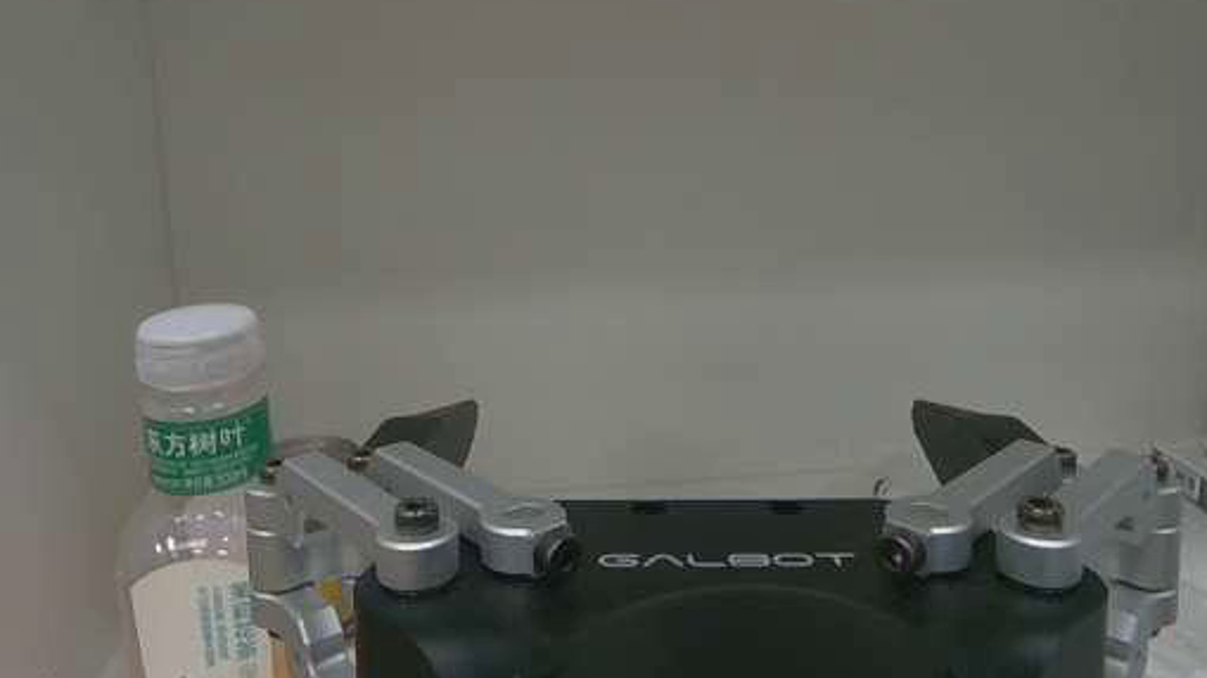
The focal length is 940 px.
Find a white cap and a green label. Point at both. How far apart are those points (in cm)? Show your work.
White cap: at (188, 347), depth: about 30.7 cm
Green label: at (214, 453), depth: about 31.5 cm
Gap across the image: about 3.8 cm
Depth gap = 31.5 - 30.7 = 0.8 cm
Total distance = sqrt(gap across the image^2 + depth gap^2) = sqrt(3.8^2 + 0.8^2) = 3.9 cm
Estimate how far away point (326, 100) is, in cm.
54.1
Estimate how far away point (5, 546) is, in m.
0.36
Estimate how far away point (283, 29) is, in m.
0.53
